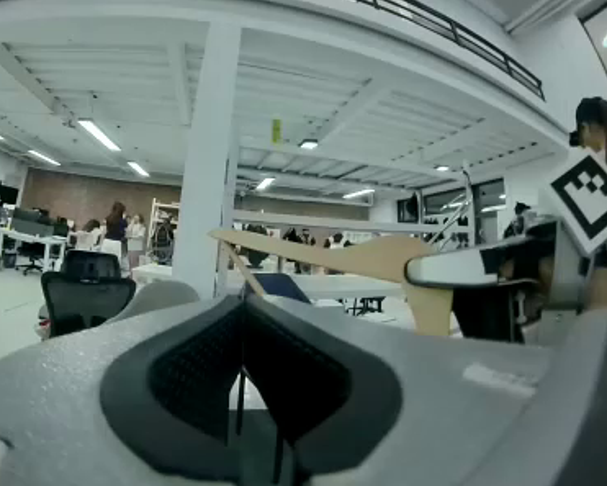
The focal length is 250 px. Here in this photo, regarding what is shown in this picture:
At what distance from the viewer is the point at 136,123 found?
9.603ft

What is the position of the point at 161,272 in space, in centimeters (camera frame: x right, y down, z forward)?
(-171.8, 44.0, 278.9)

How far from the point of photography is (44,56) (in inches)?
45.09

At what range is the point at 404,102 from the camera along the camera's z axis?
8.641ft

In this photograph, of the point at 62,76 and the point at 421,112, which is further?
the point at 421,112

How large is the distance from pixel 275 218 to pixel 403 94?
2246 mm

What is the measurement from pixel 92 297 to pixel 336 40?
2.313m

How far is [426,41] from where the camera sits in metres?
1.632

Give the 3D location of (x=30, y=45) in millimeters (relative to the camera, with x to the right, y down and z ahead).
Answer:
(-2582, -1754, 922)

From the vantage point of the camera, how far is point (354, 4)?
4.452ft

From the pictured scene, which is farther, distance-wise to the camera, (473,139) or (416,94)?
(473,139)

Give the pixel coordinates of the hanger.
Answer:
[341, 256]

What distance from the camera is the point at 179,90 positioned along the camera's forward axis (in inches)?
78.32

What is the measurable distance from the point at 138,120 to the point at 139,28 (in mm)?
2303

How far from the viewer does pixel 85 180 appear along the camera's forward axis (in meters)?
4.404

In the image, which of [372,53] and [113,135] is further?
[113,135]

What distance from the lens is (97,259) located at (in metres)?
1.047

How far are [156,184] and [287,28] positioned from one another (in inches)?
201.45
